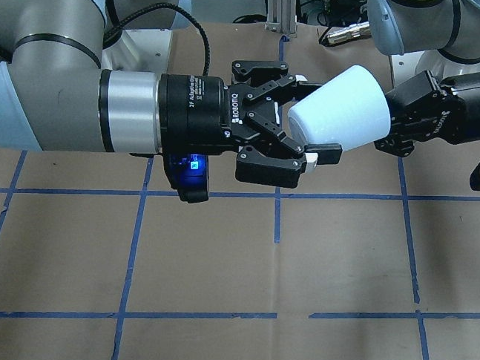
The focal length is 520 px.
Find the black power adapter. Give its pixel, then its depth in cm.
(344, 6), 222.2 cm
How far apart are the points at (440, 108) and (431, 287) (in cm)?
41.7
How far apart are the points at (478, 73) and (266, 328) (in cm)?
49.6
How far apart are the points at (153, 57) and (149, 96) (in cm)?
73.5
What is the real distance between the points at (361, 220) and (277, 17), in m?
0.536
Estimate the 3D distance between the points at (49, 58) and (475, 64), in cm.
82.5
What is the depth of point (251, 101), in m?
0.508
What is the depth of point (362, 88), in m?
0.498
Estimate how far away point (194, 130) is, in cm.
47.5
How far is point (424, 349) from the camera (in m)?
0.834
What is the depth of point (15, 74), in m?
0.442
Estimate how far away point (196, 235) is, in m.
0.919
